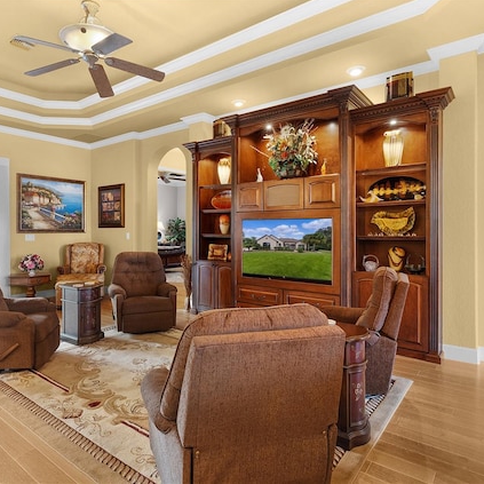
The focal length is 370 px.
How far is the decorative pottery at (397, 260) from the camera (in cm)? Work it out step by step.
Endpoints: (396, 246), (396, 271)
Real size ≈ 27.6 cm
Size in the image = 271 - 246 = 25 px
Distance = focal length × real size / size in the image = 370 × 27.6 / 25 = 408.5 cm
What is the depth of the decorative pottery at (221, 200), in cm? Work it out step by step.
Endpoints: (210, 200), (231, 200)
Real size ≈ 31.6 cm
Size in the image = 231 - 210 = 21 px
Distance = focal length × real size / size in the image = 370 × 31.6 / 21 = 556.8 cm
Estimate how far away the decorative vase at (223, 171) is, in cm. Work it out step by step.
Endpoints: (224, 157), (224, 184)
Real size ≈ 39.4 cm
Size in the image = 184 - 157 = 27 px
Distance = focal length × real size / size in the image = 370 × 39.4 / 27 = 539.9 cm
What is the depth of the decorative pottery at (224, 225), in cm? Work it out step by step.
Endpoints: (224, 214), (224, 235)
Real size ≈ 31.6 cm
Size in the image = 235 - 214 = 21 px
Distance = focal length × real size / size in the image = 370 × 31.6 / 21 = 556.8 cm
